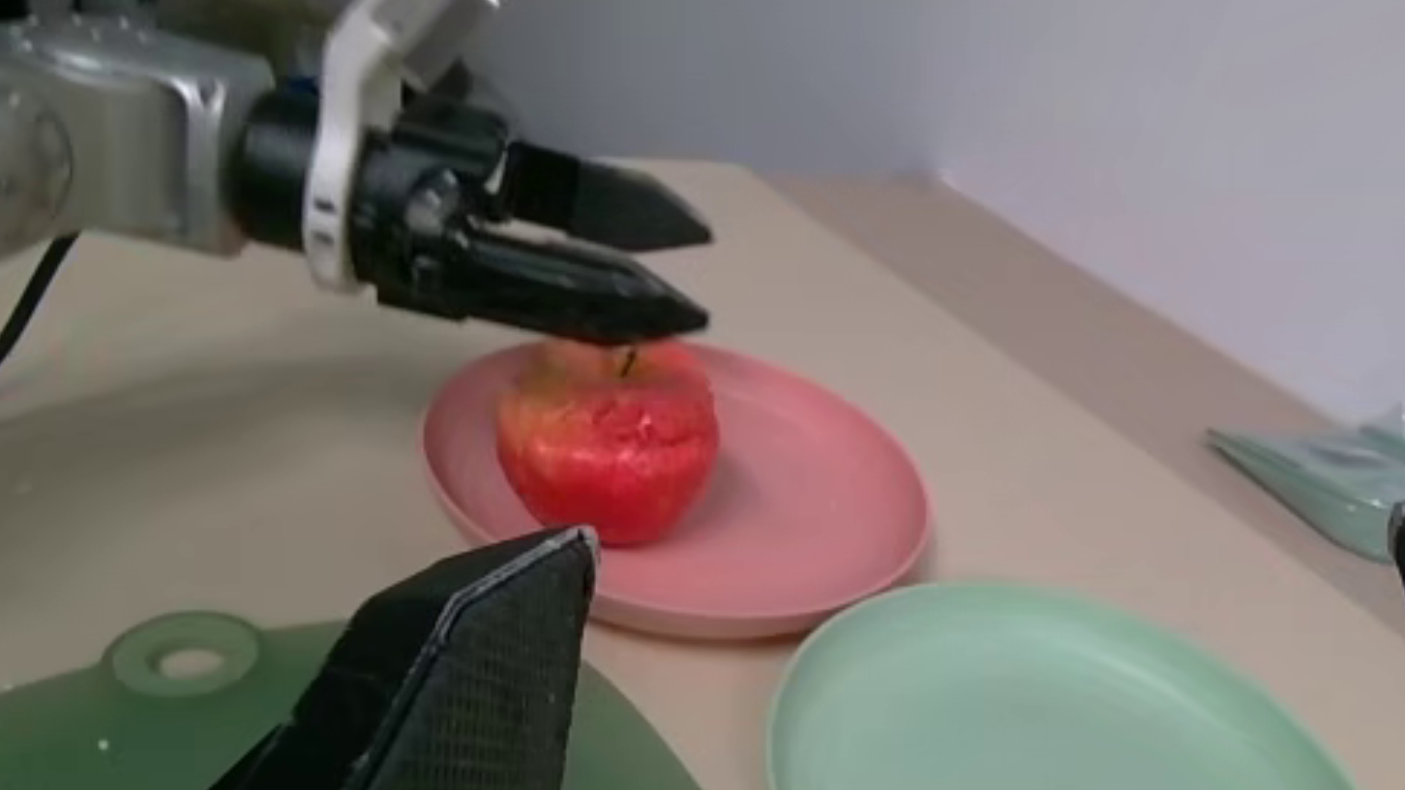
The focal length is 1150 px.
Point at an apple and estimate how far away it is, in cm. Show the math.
Pixel: (605, 428)
Opposite edges: (497, 442), (718, 442)
Span in the image = 718 - 497 = 221 px
True span ≈ 7.8 cm
Distance = focal length · true span / span in the image = 1150 · 7.8 / 221 = 40.6 cm
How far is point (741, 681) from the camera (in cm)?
38.1
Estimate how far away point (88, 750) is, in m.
0.29
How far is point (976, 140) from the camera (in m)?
0.90
